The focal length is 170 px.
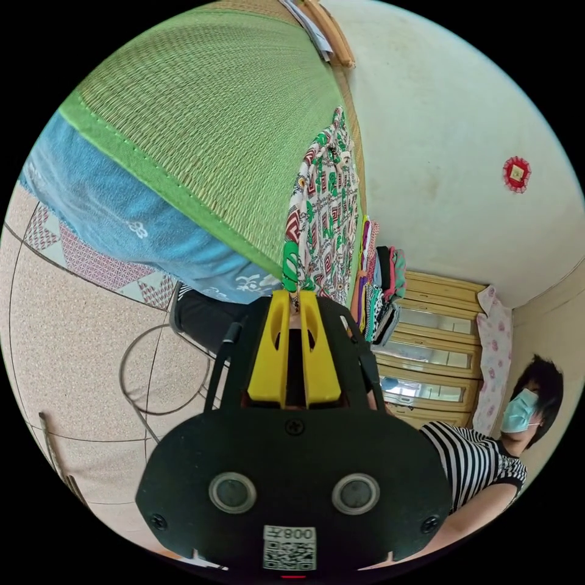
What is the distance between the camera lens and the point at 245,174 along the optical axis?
0.474 feet

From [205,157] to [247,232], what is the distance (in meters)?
0.083

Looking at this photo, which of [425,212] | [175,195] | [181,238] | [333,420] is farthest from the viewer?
[425,212]

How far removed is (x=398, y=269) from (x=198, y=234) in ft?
6.633

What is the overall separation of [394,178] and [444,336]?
1.966 m

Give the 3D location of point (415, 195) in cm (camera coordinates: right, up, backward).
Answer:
(103.6, 88.6, -111.4)

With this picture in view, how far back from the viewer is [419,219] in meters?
1.321

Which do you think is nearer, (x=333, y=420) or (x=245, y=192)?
(x=333, y=420)

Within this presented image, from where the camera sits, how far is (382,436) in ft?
0.138

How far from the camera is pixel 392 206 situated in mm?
1355

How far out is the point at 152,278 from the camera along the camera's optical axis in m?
0.590

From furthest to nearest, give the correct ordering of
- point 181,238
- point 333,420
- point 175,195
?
point 181,238 > point 175,195 > point 333,420

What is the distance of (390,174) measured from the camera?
104.3cm

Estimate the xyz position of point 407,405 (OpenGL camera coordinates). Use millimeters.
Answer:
(1365, -1328, -1598)

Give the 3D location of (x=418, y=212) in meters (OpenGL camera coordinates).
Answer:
(1.157, 0.807, -1.266)

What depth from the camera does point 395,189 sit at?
3.802ft

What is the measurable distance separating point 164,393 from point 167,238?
0.998m

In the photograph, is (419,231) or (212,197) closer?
(212,197)

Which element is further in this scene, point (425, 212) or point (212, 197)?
point (425, 212)

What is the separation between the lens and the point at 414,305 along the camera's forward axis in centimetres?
199.7

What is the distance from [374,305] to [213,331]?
1.119m

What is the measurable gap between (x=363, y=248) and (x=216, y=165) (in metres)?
1.356

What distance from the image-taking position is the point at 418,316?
6.496ft
